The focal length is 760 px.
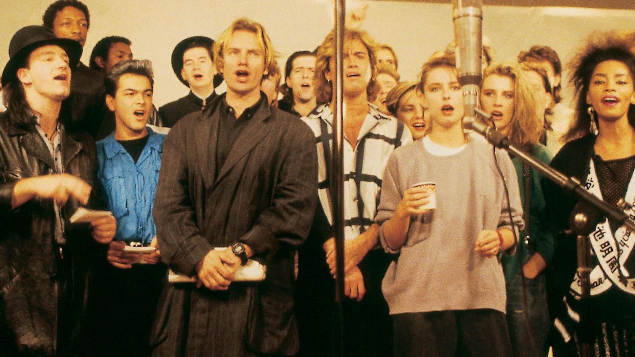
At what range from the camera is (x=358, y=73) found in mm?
3297

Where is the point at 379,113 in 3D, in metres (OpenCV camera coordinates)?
(0.25, -0.27, 3.20)

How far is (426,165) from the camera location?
2.78 metres

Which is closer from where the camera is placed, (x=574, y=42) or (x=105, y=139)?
(x=105, y=139)

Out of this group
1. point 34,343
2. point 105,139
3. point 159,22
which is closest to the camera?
point 34,343

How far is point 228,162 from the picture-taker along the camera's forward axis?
2.54 metres

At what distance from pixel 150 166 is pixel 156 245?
1.22ft

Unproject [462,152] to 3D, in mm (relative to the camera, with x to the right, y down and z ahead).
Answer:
(515, -97, 2796)

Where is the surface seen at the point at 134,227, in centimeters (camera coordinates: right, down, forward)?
(-69, 19, 278)

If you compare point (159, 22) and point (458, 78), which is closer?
point (458, 78)

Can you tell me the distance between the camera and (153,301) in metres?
2.75

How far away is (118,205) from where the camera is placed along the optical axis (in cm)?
277

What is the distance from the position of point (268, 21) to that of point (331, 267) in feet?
6.56

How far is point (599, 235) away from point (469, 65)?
4.39 ft

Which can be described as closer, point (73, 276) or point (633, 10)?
point (73, 276)

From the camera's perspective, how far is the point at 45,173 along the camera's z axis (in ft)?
8.47

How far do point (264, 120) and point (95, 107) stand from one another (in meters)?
1.05

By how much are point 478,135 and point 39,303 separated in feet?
5.61

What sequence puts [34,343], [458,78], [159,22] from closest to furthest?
[458,78] < [34,343] < [159,22]

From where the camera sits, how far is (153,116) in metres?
3.51

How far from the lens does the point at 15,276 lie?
2.45m

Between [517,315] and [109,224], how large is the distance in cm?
155

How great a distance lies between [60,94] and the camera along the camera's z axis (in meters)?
2.70
